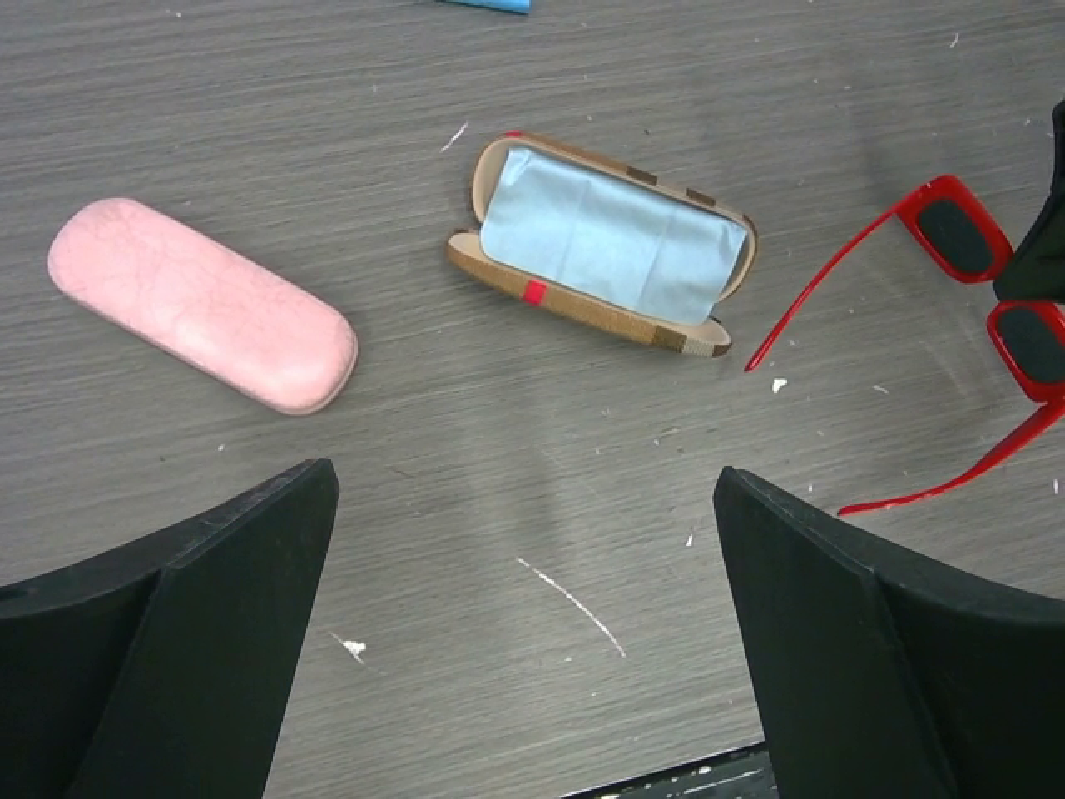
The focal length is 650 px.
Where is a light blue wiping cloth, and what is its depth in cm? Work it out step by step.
Position in the image: (583, 228)
Opposite edges: (492, 196), (727, 282)
Span in pixels = sqrt((727 - 492)^2 + (282 - 196)^2) = 250 px
Real span: about 13.5 cm
Depth = focal length * real span / span in pixels = 650 * 13.5 / 250 = 35.1 cm
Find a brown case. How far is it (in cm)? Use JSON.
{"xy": [708, 340], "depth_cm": 33.1}
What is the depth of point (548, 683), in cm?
34.7
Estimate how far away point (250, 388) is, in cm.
32.0
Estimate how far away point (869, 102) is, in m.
0.418
